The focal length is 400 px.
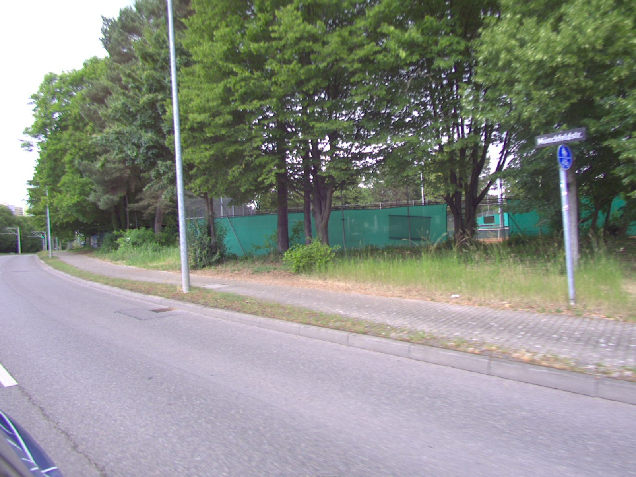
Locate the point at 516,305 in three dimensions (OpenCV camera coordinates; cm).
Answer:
(346, 114, 678)

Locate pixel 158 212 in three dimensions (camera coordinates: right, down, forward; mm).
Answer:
(-11799, -1841, 29873)

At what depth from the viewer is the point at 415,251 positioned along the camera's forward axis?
15569 mm

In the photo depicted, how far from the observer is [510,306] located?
6.76 m

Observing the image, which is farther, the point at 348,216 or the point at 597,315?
the point at 348,216

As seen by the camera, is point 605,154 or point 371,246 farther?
point 371,246

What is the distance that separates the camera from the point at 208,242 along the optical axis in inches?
622

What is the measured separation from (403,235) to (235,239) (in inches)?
309

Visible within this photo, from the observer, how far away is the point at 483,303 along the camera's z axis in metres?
7.15

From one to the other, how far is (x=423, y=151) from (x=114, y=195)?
22.4 metres

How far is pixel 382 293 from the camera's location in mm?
8738

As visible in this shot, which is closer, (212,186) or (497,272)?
(497,272)

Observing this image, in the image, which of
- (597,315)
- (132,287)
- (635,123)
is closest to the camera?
(597,315)

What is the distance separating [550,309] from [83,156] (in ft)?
102

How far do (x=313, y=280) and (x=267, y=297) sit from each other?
2.14m

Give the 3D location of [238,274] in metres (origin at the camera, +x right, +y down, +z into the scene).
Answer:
(-2.74, 1.20, 13.84)

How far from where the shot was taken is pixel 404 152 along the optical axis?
41.0 feet

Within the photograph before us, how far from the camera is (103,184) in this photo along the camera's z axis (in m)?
26.0

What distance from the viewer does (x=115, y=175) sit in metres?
25.8

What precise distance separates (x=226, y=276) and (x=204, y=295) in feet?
13.3

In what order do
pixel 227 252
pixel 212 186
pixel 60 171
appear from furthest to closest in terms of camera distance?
pixel 60 171
pixel 227 252
pixel 212 186

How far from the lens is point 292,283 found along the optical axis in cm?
1113

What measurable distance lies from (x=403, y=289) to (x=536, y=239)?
9920 mm
